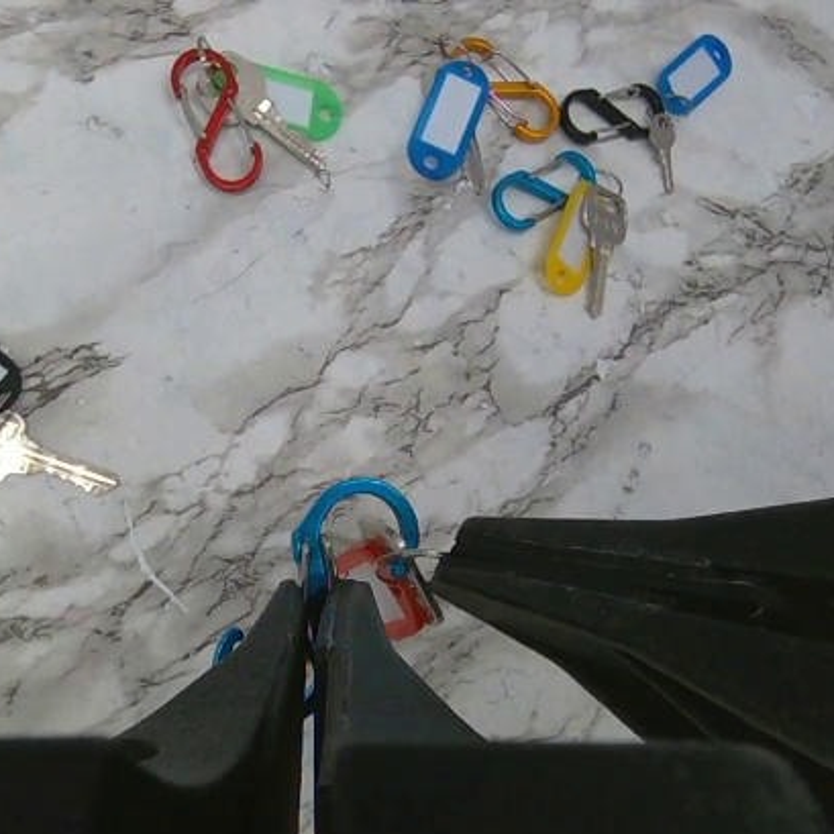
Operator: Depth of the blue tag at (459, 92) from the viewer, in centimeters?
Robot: Maybe 31.0cm.
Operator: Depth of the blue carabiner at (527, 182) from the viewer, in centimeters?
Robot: Maybe 31.6cm.
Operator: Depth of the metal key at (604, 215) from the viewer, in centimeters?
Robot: Maybe 32.6cm.
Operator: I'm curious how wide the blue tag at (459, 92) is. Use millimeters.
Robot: About 21mm.
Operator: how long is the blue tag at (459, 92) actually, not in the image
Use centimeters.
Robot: I'd guess 4.8cm.
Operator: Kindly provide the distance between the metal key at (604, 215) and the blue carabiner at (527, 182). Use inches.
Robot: Roughly 1.4in in a straight line.
